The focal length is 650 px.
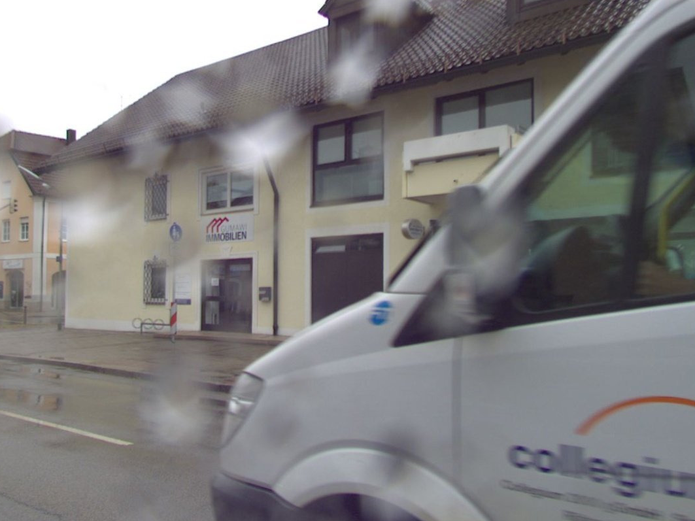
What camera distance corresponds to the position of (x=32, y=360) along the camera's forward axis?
13.3m

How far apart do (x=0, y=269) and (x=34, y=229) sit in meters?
4.83

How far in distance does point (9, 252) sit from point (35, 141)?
31.4ft

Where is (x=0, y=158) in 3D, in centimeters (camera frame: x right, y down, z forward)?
(-2522, -735, 4480)

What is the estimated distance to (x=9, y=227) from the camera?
4390 cm

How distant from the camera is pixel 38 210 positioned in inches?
1670

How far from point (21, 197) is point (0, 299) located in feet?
24.4

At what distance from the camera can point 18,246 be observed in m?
43.3

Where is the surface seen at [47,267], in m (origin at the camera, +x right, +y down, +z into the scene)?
(-20.57, 0.44, 42.75)

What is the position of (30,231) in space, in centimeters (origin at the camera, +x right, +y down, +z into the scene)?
(-2185, -199, 4271)

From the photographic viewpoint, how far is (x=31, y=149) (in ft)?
151

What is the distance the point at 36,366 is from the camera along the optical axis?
13.3 meters

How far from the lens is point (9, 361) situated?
13.8 m

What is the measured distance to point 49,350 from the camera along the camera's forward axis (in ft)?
51.5

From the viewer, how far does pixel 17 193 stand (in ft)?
143
